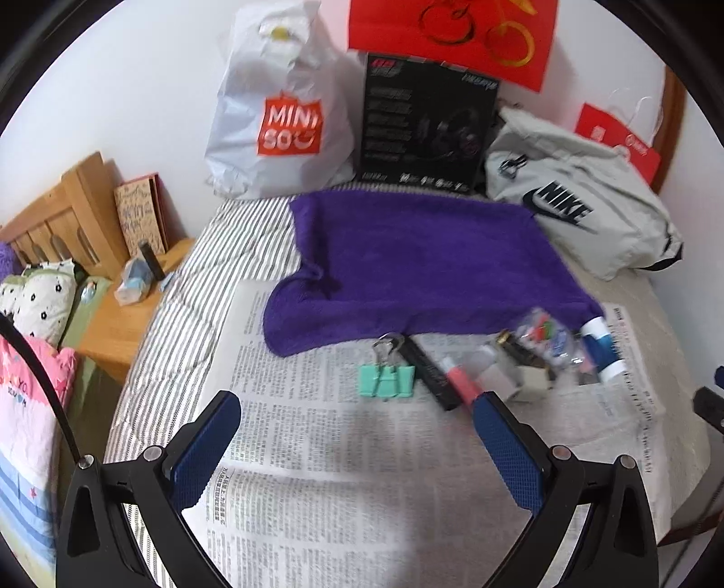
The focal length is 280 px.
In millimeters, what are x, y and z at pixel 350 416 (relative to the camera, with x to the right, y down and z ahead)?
(-6, 78, 203)

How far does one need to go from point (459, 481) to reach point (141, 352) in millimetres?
317

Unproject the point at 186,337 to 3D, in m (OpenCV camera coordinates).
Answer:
(-0.172, 0.023, 0.240)

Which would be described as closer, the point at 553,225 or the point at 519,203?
the point at 553,225

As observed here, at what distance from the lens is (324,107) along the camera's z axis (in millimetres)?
274

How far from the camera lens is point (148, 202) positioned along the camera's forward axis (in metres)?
0.496

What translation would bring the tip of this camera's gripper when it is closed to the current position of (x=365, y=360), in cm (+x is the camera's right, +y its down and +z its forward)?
(0.6, 0.5, 10.7)

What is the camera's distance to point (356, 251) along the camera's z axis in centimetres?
31.9

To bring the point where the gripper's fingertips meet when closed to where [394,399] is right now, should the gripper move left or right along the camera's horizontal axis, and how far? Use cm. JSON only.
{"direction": "right", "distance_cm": 3.0}

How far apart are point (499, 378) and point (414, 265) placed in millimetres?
161

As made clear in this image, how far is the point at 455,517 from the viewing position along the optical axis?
0.146 meters

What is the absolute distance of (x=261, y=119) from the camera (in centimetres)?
29.1

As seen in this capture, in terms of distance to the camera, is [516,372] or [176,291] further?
[176,291]

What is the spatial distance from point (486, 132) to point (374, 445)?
469 millimetres

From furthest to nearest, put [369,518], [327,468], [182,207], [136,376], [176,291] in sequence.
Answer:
[182,207]
[176,291]
[136,376]
[327,468]
[369,518]

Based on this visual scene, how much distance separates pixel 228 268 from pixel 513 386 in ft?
1.054

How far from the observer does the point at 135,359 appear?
8.64 inches

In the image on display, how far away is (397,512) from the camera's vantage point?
5.95 inches

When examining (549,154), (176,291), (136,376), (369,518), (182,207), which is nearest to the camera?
(369,518)

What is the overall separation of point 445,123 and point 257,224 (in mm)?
329

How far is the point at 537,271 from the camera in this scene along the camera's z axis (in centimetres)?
32.2

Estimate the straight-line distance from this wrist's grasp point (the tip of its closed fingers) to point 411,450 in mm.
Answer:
94

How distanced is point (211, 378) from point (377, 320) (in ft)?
0.506

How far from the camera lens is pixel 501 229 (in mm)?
368

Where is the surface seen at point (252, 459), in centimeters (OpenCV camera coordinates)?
(-7.7, 10.6, 17.3)

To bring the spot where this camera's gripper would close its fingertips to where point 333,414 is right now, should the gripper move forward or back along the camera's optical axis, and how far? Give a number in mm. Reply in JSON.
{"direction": "forward", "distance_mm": 73}

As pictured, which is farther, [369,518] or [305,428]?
[305,428]
